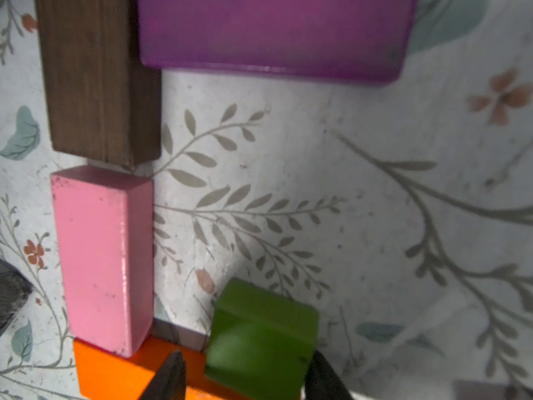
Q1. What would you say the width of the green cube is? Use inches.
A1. Somewhere near 1.2 in.

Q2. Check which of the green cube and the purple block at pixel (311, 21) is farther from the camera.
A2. Farther: the green cube

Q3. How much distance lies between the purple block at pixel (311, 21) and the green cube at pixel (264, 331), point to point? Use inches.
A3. Roughly 2.8 in.

